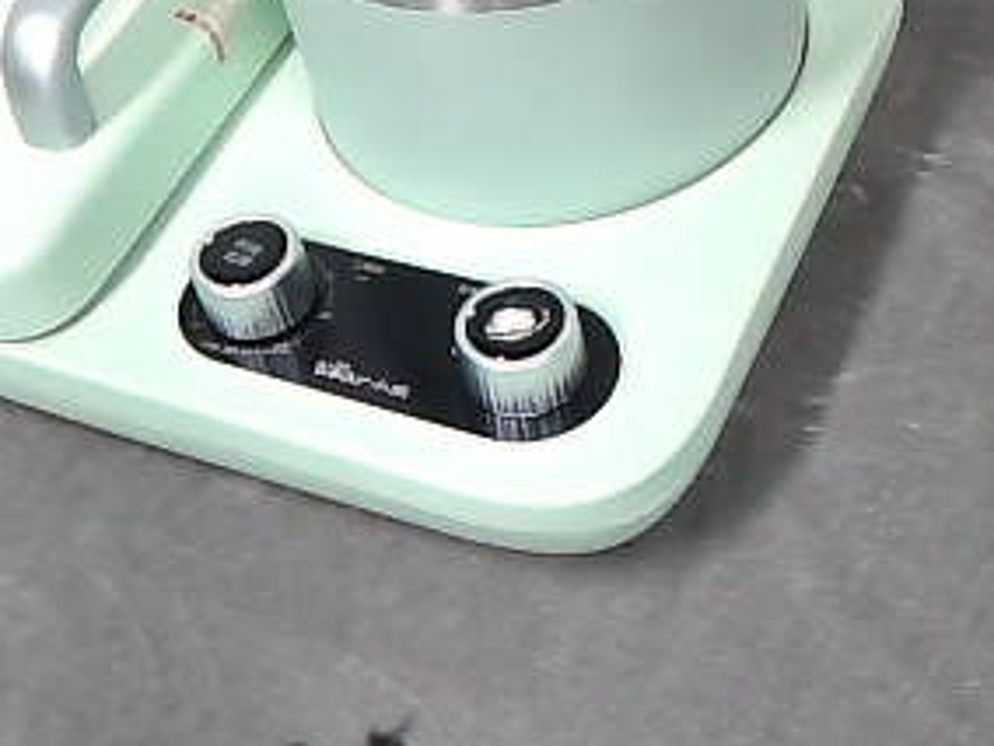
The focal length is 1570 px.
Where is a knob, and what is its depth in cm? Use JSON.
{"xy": [250, 274], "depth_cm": 44.3}
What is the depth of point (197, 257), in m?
0.450
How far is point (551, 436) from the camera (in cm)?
41.1
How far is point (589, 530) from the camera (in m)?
0.409
